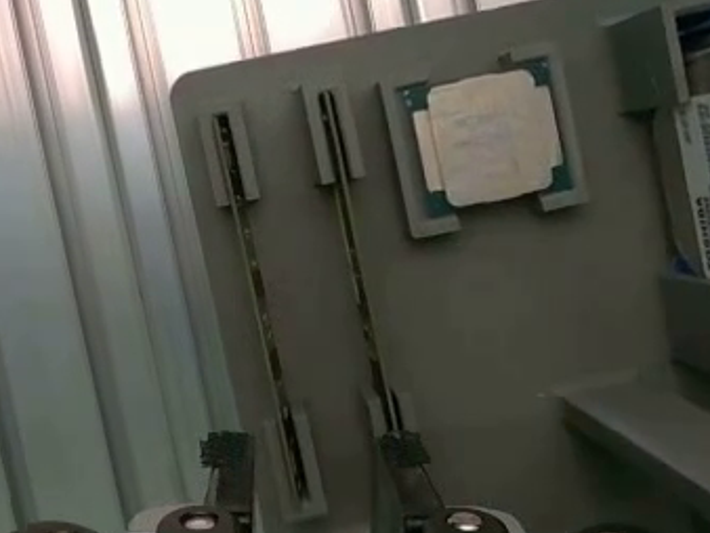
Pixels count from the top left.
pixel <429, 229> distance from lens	0.29 metres.
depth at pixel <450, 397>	0.31 metres.
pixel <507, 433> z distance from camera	0.31 metres.
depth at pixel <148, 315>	0.30 metres.
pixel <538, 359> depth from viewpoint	0.31 metres.
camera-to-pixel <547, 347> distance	0.31 metres.
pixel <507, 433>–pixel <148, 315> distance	0.14 metres.
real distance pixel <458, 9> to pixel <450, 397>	0.14 metres.
